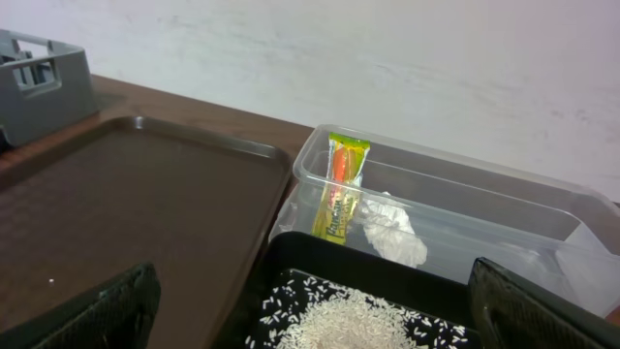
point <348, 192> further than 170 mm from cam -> Yep
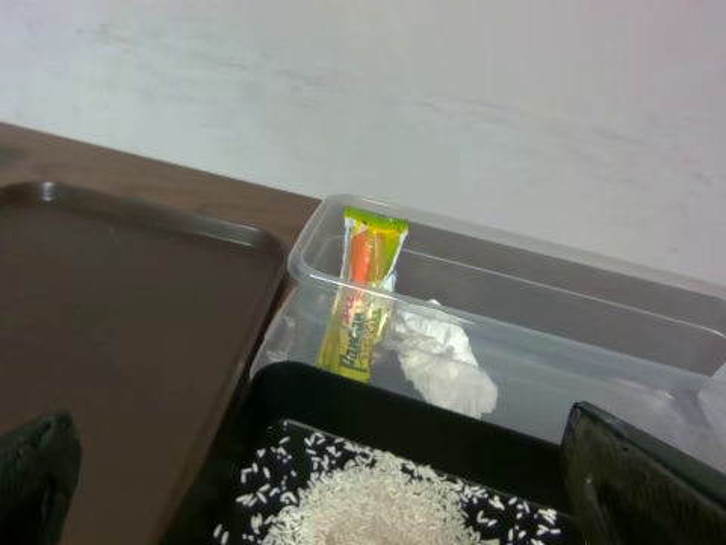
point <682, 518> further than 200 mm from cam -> Nope
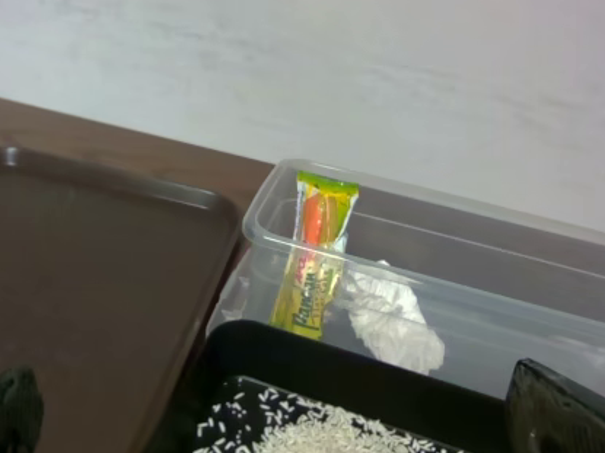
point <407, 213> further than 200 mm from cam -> Yep
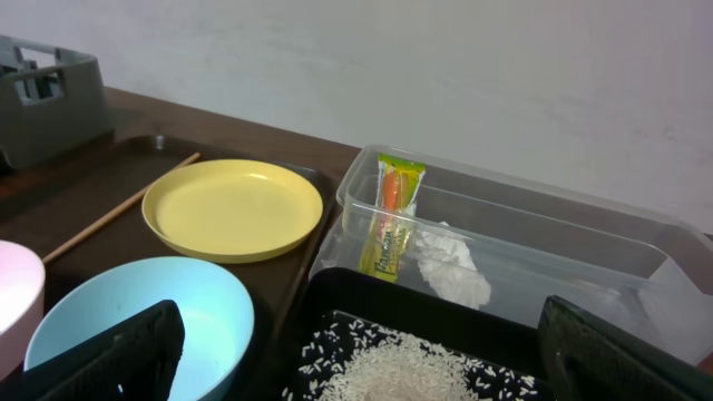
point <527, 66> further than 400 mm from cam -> Yep
